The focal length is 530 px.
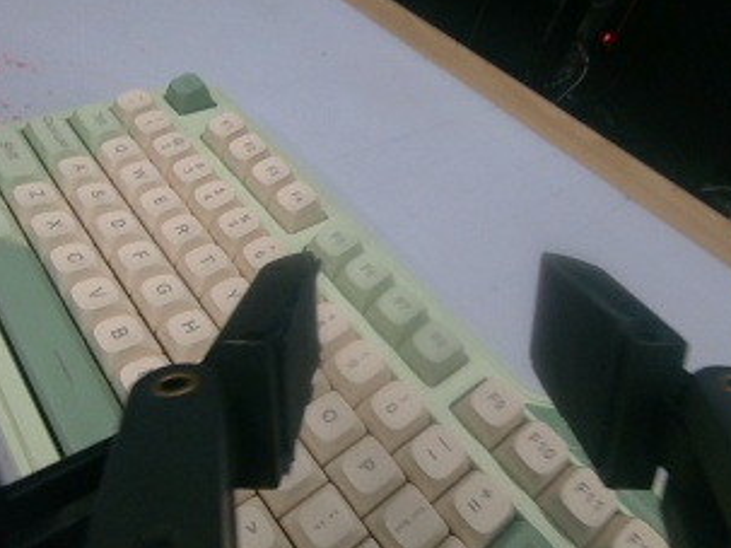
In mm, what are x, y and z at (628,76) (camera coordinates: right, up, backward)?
(782, 588, -1529)

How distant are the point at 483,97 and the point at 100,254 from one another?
0.306 meters

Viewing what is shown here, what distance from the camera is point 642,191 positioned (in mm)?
361

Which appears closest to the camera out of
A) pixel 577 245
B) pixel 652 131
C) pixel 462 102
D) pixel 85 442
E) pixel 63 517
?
pixel 63 517

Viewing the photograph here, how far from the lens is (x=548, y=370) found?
0.317 feet

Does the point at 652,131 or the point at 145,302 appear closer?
the point at 145,302

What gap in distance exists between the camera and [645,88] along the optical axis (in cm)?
149.5

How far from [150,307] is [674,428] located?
0.158 metres

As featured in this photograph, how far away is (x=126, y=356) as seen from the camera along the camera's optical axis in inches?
6.51

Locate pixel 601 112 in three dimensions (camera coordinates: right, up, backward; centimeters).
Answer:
(74.2, 50.7, -161.7)

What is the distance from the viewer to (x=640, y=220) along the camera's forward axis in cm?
32.8

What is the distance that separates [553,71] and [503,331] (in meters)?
1.676

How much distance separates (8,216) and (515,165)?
277mm

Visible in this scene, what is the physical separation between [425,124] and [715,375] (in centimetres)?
31.0

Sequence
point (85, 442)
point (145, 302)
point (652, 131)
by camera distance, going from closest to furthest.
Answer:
point (85, 442), point (145, 302), point (652, 131)

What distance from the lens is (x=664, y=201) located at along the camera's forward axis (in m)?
0.362

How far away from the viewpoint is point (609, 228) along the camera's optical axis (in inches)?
12.45

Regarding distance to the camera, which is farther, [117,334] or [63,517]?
[117,334]

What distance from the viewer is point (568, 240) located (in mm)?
299

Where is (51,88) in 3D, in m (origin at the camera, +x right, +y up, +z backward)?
(-0.175, 0.104, -0.298)

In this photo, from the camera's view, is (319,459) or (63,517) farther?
(319,459)

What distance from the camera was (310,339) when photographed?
0.315 ft
